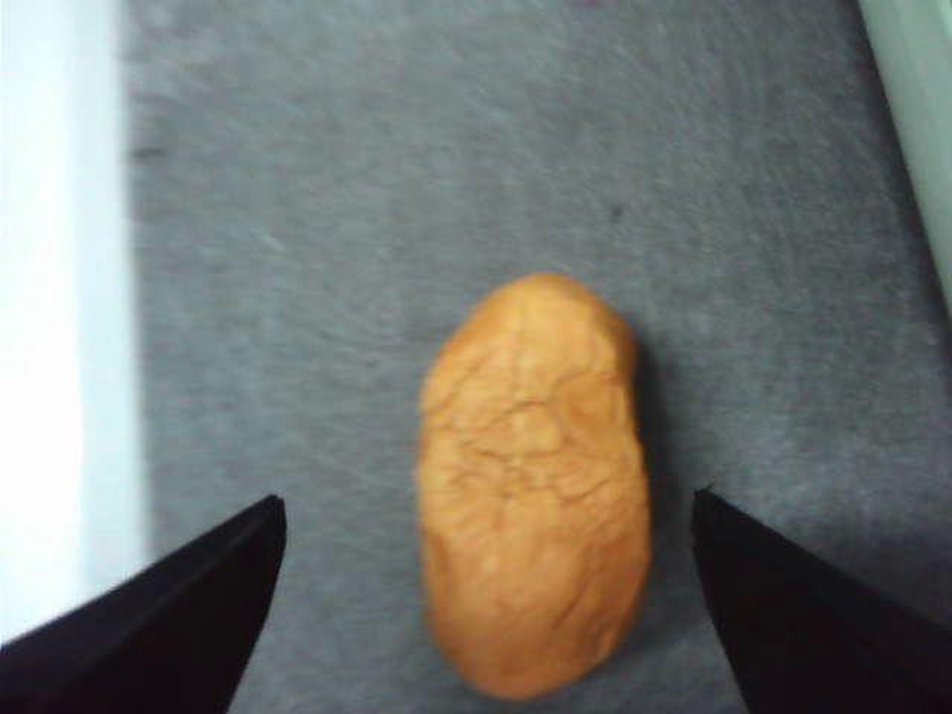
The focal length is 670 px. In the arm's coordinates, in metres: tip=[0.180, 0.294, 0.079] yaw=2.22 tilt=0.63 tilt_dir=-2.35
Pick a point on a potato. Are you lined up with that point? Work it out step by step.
Potato: at (536, 478)
Spot straight below the gripper: (498, 517)
Offset right in the image ≈ 0.007 m
Offset up in the image ≈ 0.008 m
Image right, in the arm's axes = (cos(yaw), sin(yaw)) = (cos(2.22), sin(2.22)) = (-0.605, 0.797)
Image up, in the arm's axes = (-sin(yaw), cos(yaw)) = (-0.797, -0.605)
Move = offset right × image right + offset up × image up = 0.007 × (-0.605, 0.797) + 0.008 × (-0.797, -0.605) = (-0.011, 0.001) m
Target = tip + move = (0.180, 0.294) + (-0.011, 0.001) = (0.169, 0.295) m
Distance to move = √((-0.011)² + 0.001²) = 0.011 m
Lined up (within 0.02 m)? 0.011 < 0.02, so yes
